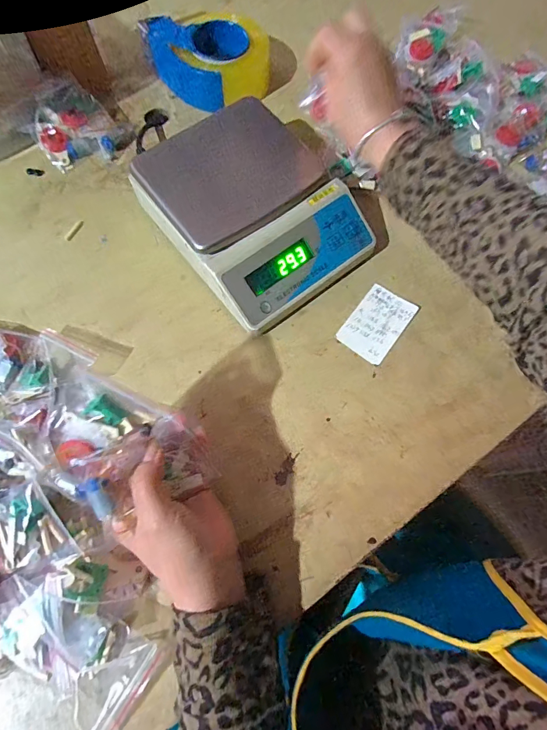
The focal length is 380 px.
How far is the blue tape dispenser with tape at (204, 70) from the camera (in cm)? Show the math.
Edges: (148, 53), (270, 53)
True size ≈ 17.6 cm
Size in pixels = 270 - 148 = 122 px
Distance from the camera = focal length × true size / size in pixels = 380 × 17.6 / 122 = 54.8 cm
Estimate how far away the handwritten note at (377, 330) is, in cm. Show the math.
Edges: (397, 295), (354, 353)
True size ≈ 8.4 cm
Size in pixels = √((397 - 354)² + (353 - 295)²) = 72 px
Distance from the camera = focal length × true size / size in pixels = 380 × 8.4 / 72 = 44.3 cm
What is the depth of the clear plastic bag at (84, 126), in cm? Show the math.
Edges: (39, 95), (117, 157)
True size ≈ 13.4 cm
Size in pixels = √((117 - 39)² + (157 - 95)²) = 100 px
Distance from the camera = focal length × true size / size in pixels = 380 × 13.4 / 100 = 50.9 cm
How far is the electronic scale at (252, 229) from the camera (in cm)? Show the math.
Edges: (188, 127), (322, 292)
True size ≈ 24.7 cm
Size in pixels = √((322 - 188)² + (292 - 127)²) = 213 px
Distance from the camera = focal length × true size / size in pixels = 380 × 24.7 / 213 = 44.1 cm
